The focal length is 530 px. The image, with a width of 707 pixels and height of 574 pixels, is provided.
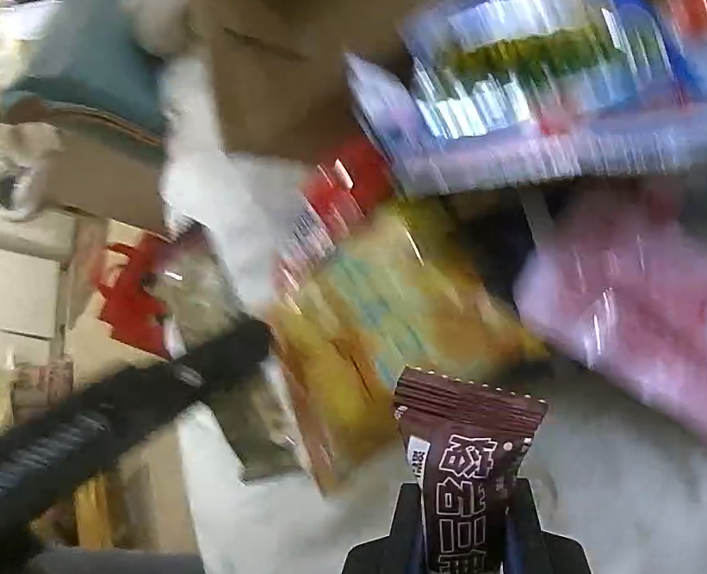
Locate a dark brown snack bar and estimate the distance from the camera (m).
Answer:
(465, 472), 0.099 m

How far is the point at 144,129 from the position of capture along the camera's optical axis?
70.6 cm

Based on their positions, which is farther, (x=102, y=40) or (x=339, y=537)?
(x=102, y=40)

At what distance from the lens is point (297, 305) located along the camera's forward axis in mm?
274

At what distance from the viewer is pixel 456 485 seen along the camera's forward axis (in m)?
0.10

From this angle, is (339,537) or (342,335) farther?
(339,537)

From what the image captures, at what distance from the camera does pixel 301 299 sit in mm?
274

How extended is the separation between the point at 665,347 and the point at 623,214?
7.2 centimetres

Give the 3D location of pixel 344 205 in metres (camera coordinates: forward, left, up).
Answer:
(0.289, 0.006, 0.045)

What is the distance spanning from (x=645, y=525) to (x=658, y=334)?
0.10 m

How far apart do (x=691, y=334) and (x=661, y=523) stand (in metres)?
0.10

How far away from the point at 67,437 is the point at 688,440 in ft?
0.85

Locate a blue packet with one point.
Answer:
(547,67)

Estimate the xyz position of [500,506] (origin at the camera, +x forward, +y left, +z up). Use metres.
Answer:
(0.097, -0.029, -0.044)

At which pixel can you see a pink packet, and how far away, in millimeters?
(667,342), 222 millimeters

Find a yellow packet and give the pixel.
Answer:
(383, 325)

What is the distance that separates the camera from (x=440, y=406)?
108 mm

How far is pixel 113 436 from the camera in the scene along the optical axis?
152mm

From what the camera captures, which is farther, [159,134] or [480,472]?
[159,134]

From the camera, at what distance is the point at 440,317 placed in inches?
9.88

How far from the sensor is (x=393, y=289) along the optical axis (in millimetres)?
260
